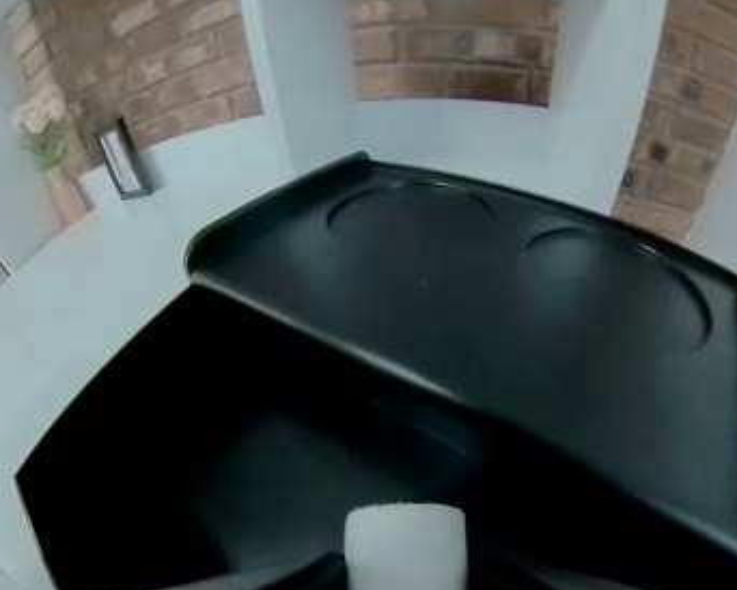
The 3D distance between point column 606, row 313 and point column 529, row 403 comes to 5.3 cm.
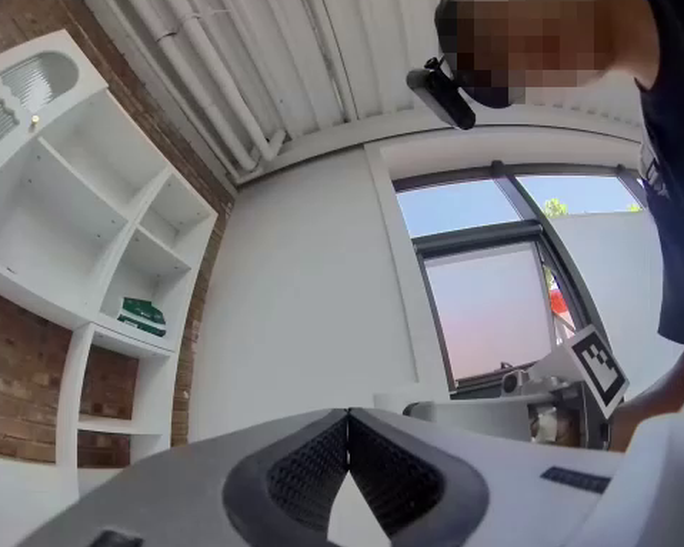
The 3D distance between point column 250, row 252 and point column 529, row 284 comes to 177.2 cm.
